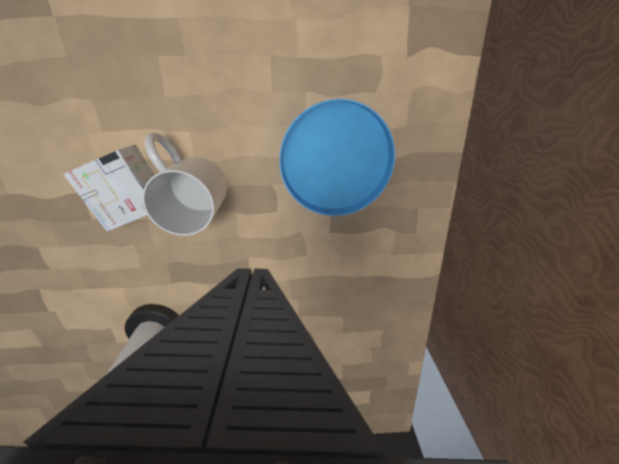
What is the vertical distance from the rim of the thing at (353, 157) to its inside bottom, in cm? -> 2 centimetres
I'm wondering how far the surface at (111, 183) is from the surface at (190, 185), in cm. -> 9 centimetres
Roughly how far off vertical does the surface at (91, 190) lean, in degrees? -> 90°
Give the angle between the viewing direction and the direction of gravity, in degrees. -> 25°
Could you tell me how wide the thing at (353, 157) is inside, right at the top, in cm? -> 14 centimetres
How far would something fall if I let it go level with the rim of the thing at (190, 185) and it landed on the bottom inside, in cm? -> 8 centimetres
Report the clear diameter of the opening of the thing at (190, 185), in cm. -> 7 centimetres
